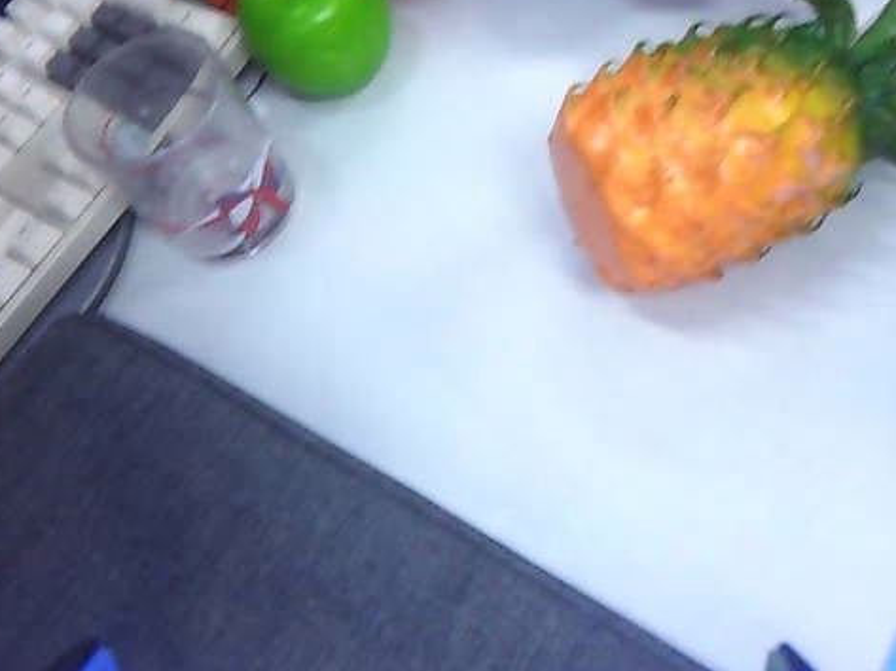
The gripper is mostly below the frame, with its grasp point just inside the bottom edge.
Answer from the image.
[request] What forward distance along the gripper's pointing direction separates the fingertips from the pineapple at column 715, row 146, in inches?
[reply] The along-axis distance from the fingertips to the pineapple at column 715, row 146 works out to 9.6 in.
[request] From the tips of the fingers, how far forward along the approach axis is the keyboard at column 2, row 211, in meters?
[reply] The axial distance from the jaws to the keyboard at column 2, row 211 is 0.340 m.
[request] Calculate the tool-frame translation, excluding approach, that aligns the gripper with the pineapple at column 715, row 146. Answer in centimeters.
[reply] To center the pineapple at column 715, row 146 on the tool axis, the gripper moves 8.0 cm to the right and 2.3 cm down.
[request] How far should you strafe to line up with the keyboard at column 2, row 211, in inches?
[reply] To line the gripper up with the keyboard at column 2, row 211, it needs to move 10.0 in to the left.
